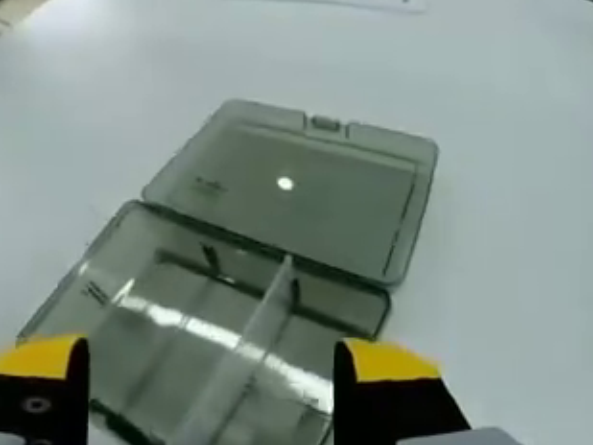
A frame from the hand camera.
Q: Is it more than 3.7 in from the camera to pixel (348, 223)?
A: yes
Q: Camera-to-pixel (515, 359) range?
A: The depth is 7.9 in.
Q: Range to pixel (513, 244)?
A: 9.6 in, roughly.
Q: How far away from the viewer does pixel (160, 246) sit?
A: Roughly 10.2 in from the viewpoint.
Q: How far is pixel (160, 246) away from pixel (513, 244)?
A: Approximately 9.3 in.
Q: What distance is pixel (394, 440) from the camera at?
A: I'd say 2.9 in.
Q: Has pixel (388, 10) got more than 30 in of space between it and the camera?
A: no
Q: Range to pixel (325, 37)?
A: It's roughly 16.0 in from the lens.
